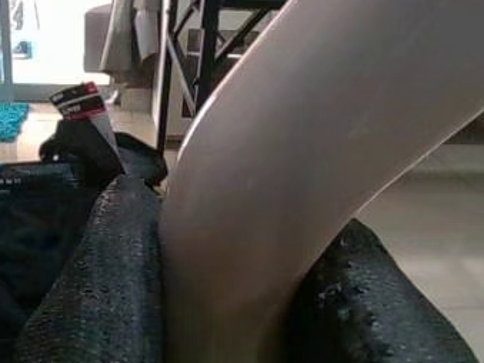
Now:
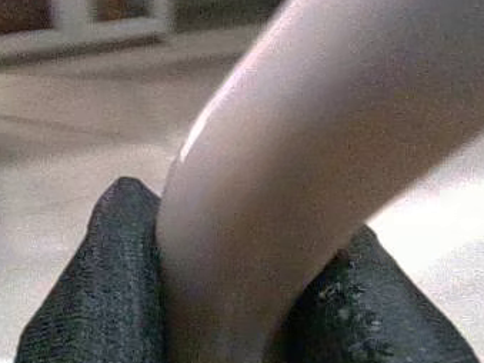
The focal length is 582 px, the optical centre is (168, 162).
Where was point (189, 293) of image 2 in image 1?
on the gripper
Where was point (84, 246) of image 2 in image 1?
on the gripper
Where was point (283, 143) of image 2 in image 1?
moved
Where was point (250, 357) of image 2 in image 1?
on the gripper
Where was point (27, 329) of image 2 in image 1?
on the gripper
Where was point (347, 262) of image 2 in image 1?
on the gripper
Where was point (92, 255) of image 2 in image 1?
on the gripper
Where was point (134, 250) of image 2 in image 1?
on the gripper
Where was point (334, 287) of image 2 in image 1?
on the gripper
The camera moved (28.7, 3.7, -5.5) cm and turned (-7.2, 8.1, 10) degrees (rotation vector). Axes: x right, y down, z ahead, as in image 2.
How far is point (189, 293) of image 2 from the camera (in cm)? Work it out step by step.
Match in image 1: it moves with the camera, so can't triangulate
Depth ≈ 7.1 cm
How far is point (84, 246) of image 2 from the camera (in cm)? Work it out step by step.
Match in image 1: it moves with the camera, so can't triangulate
Depth ≈ 6.8 cm
